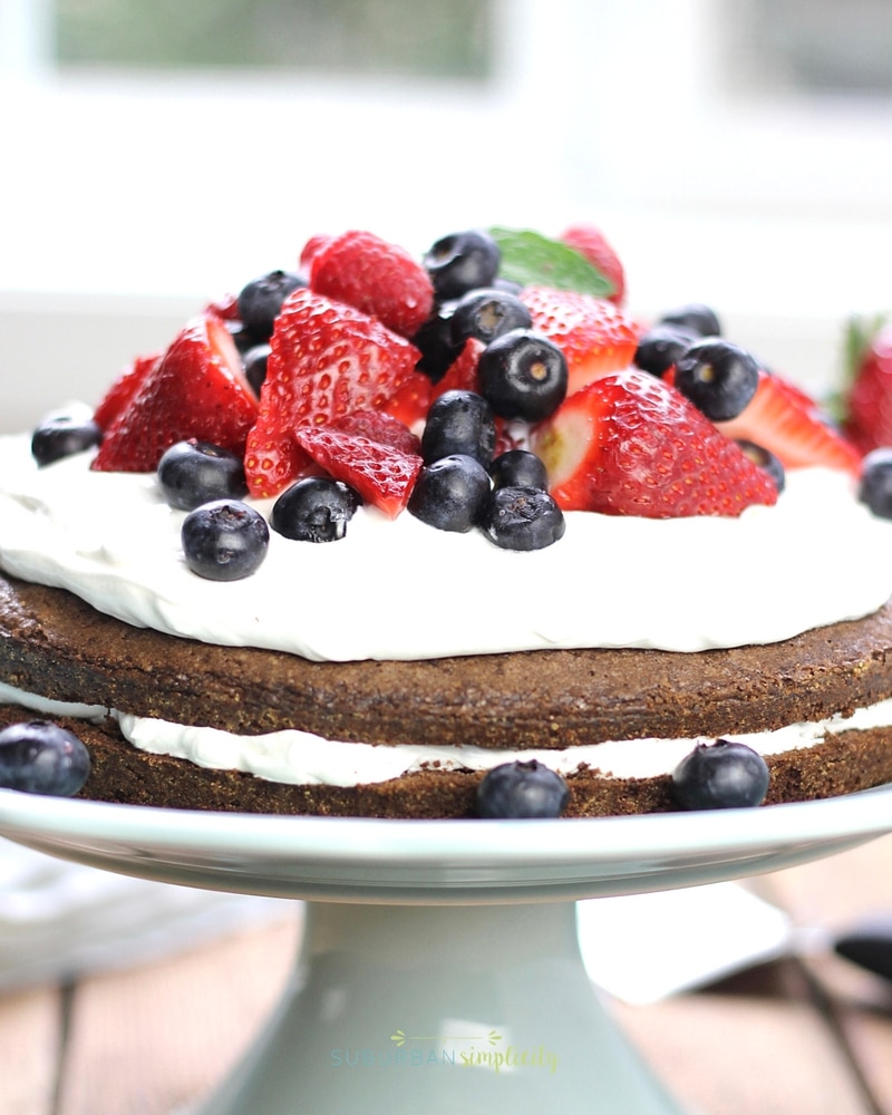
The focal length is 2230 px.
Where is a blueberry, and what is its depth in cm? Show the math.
Location: (720, 777)
Edges: (672, 782), (767, 773)
Apparent size = √((767 − 672)² + (782 − 773)²) = 95 px
Physical size ≈ 1.4 cm
Distance from the camera = focal length × physical size / apparent size = 2230 × 1.4 / 95 = 32.9 cm
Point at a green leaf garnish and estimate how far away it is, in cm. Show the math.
Location: (546, 263)
Edges: (490, 234), (612, 289)
Apparent size = √((612 − 490)² + (289 − 234)²) = 134 px
Physical size ≈ 2.6 cm
Distance from the camera = focal length × physical size / apparent size = 2230 × 2.6 / 134 = 43.3 cm
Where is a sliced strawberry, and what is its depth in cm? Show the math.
Location: (643, 454)
Edges: (536, 427), (775, 487)
Apparent size = √((775 − 536)² + (487 − 427)²) = 246 px
Physical size ≈ 4.1 cm
Distance from the camera = focal length × physical size / apparent size = 2230 × 4.1 / 246 = 37.2 cm
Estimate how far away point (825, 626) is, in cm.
36.7
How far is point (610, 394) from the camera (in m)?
0.370
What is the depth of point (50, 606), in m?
0.362
